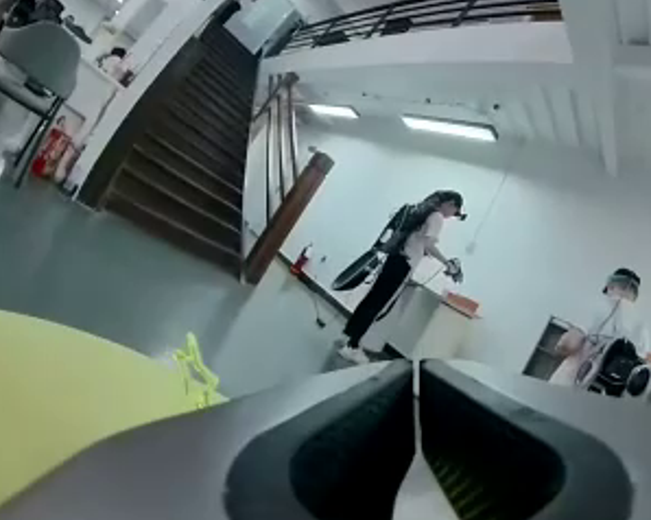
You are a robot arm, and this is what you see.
The photo places point (x=147, y=261) at a depth of 2.36 m.
In this photo, of point (x=193, y=123) and point (x=457, y=73), the one closer to the camera is point (x=457, y=73).
From the lens, point (x=234, y=154) is about 3.62 m away.
The camera sees point (x=322, y=256) at a depth of 4.24 m.
Point (x=643, y=112) lies at roughly 1.42 m from the camera.
From where the picture was taken, point (x=119, y=114) is about 1.90 m away.
The estimated distance from point (x=119, y=114) to point (x=322, y=256) is 2.80 m.
